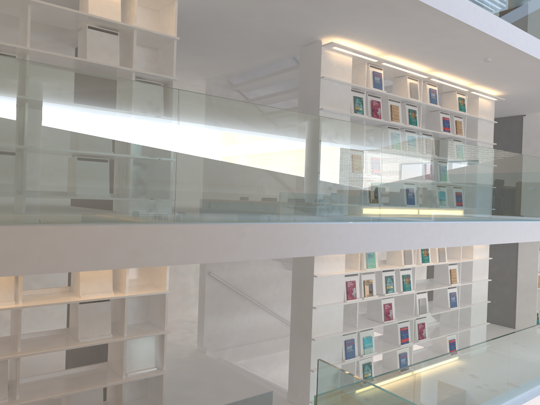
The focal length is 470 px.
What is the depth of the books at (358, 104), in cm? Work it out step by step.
Edge pixels: (358, 96), (358, 114)
Physical size ~ 19.4 cm
Size in the image = 114 - 96 = 18 px
Distance from the camera = focal length * physical size / size in the image = 470 * 19.4 / 18 = 506.6 cm
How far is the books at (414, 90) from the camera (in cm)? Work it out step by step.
Edge pixels: (413, 82), (414, 99)
Physical size ~ 20.3 cm
Size in the image = sqrt((414 - 413)**2 + (99 - 82)**2) = 17 px
Distance from the camera = focal length * physical size / size in the image = 470 * 20.3 / 17 = 561.2 cm
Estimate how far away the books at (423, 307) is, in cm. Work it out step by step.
Edge pixels: (422, 298), (423, 314)
Physical size ~ 21.1 cm
Size in the image = sqrt((423 - 422)**2 + (314 - 298)**2) = 16 px
Distance from the camera = focal length * physical size / size in the image = 470 * 21.1 / 16 = 619.8 cm
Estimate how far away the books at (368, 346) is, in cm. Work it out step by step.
Edge pixels: (367, 336), (368, 354)
Physical size ~ 20.9 cm
Size in the image = sqrt((368 - 367)**2 + (354 - 336)**2) = 18 px
Distance from the camera = focal length * physical size / size in the image = 470 * 20.9 / 18 = 545.7 cm
